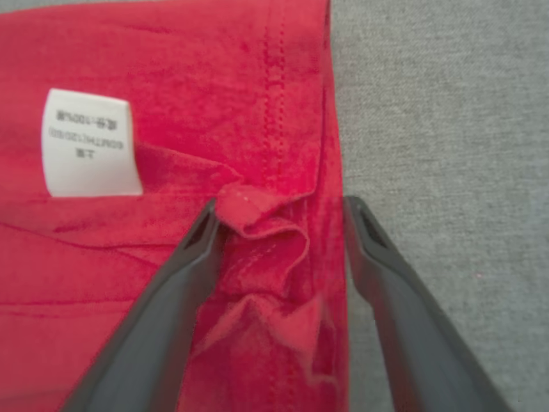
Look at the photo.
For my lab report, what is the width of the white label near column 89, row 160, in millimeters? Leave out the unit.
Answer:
26
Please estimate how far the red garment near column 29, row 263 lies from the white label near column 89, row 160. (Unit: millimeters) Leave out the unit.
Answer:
47
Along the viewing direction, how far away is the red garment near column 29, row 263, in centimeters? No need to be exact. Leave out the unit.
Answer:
10
